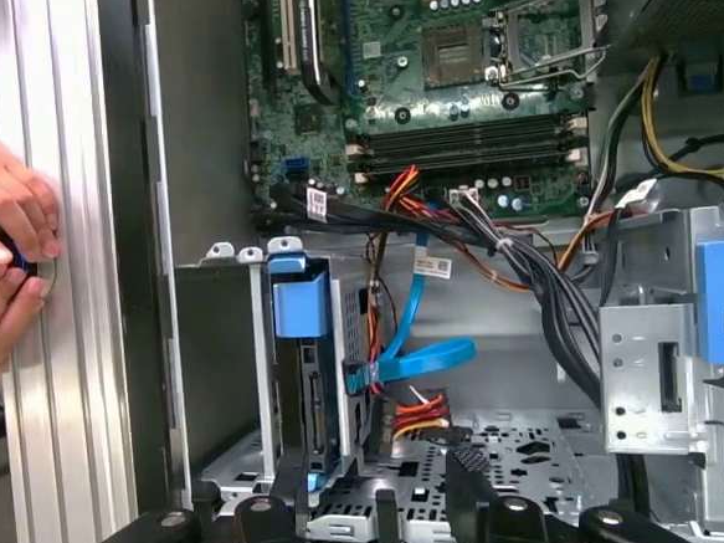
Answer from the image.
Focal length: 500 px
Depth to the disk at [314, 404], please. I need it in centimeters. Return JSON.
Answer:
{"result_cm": 23.8}
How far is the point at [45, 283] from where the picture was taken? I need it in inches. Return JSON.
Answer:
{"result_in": 17.5}
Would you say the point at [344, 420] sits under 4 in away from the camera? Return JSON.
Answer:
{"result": false}
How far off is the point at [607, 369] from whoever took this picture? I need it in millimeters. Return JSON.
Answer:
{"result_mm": 203}
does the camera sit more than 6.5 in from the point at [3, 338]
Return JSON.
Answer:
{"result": true}
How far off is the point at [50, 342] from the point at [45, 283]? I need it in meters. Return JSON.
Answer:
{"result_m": 0.057}
